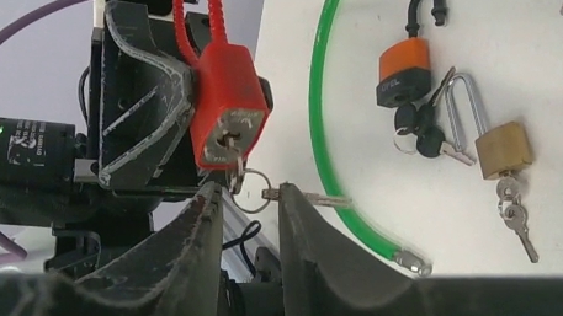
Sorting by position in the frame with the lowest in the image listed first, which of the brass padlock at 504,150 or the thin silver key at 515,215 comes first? the thin silver key
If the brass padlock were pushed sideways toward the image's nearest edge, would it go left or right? right
